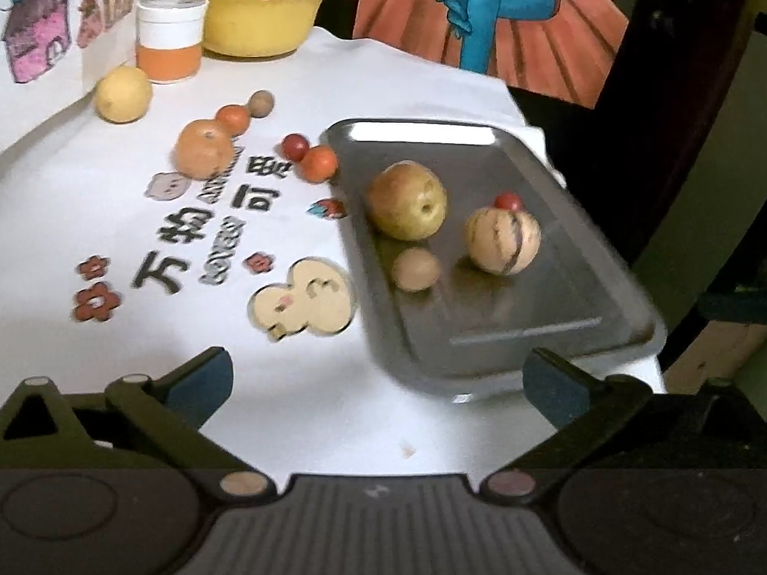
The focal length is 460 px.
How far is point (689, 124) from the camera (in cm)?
79.7
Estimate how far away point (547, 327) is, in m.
0.285
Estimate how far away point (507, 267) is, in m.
0.296
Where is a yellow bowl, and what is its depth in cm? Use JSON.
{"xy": [242, 24], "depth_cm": 50.4}
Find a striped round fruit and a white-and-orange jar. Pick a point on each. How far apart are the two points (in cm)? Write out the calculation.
Striped round fruit: pixel (501, 240), depth ≈ 28.9 cm
White-and-orange jar: pixel (170, 13), depth ≈ 41.8 cm
Difference across the image ≈ 39.6 cm
Depth difference = 41.8 - 28.9 = 12.9 cm
Straight-line distance = √(difference across the image² + depth difference²) = √(39.6² + 12.9²) = 41.6 cm
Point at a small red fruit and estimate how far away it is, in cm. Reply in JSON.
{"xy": [293, 146], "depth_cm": 37.8}
